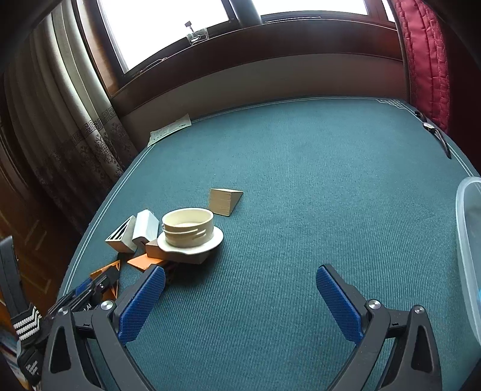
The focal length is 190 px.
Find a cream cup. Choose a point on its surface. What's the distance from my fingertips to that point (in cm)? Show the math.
Where the fingertips would meet: at (243, 261), depth ≈ 12.9 cm
Cream cup: at (189, 227), depth ≈ 15.0 cm
Ahead = object depth − fingertip depth = 15.0 − 12.9 = 2.1 cm
Right of the fingertips ≈ -4.5 cm
Down from the fingertips ≈ -2.3 cm
Total distance = √(ahead² + right² + down²) = √(2.1² + (-4.5)² + (-2.3)²) = 5.5 cm
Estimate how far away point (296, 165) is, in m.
0.230
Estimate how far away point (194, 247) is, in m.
0.154
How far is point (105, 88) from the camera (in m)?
0.465
